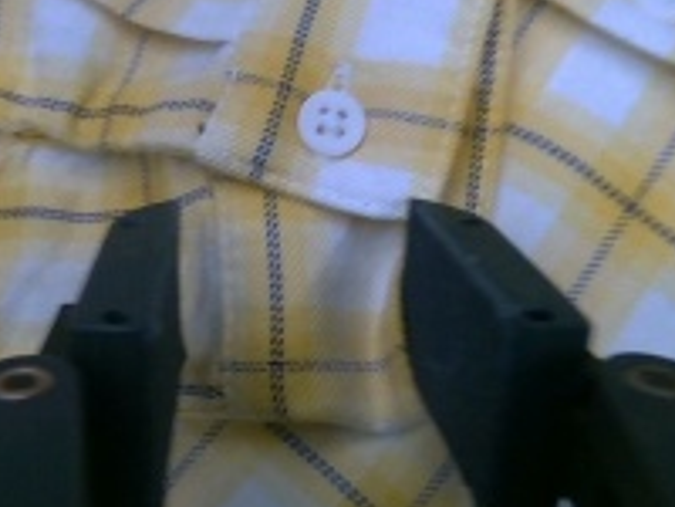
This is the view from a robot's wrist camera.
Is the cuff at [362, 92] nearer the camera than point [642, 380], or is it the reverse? That would be point [642, 380].
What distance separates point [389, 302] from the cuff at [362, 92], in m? Just about 0.032 m.
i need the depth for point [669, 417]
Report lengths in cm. That's 6.9 cm.
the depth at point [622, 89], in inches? Point [622, 89] sits about 5.0 in away.
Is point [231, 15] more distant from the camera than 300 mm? No
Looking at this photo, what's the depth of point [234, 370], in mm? About 111 mm.
